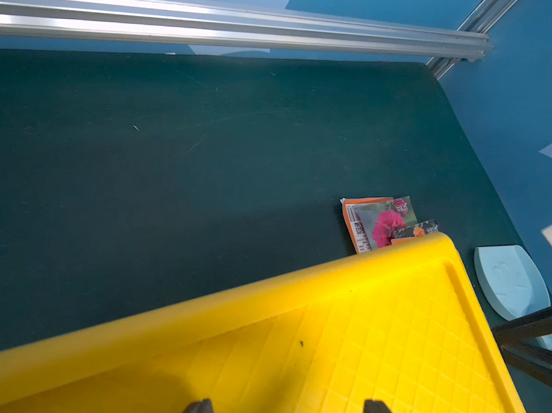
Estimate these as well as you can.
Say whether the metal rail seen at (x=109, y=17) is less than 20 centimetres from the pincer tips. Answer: no
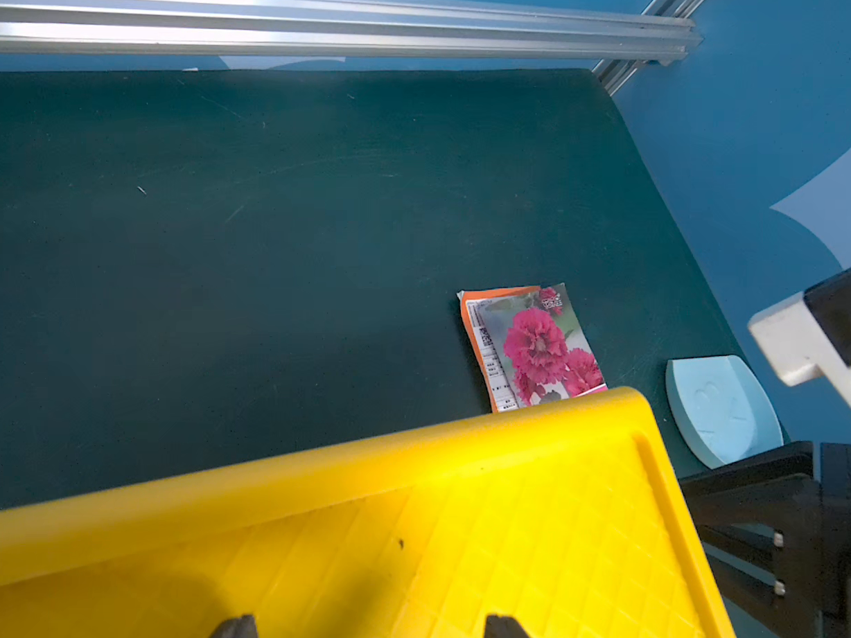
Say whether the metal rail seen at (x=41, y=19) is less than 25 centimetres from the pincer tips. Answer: no
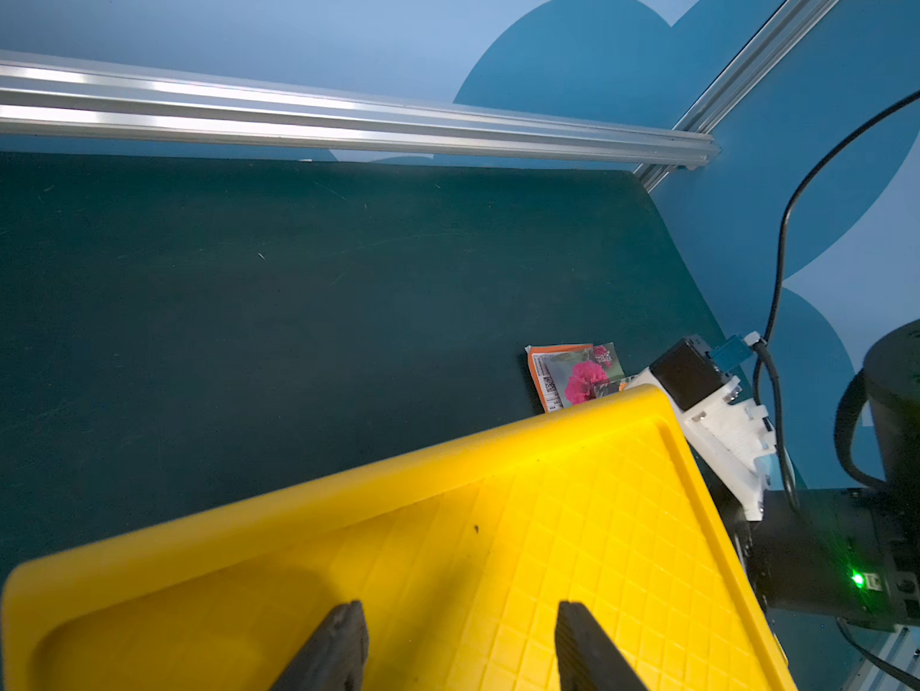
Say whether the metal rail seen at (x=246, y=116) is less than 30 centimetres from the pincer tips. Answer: no
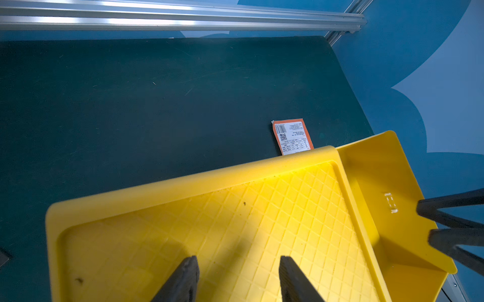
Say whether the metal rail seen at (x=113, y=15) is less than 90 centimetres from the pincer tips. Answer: yes
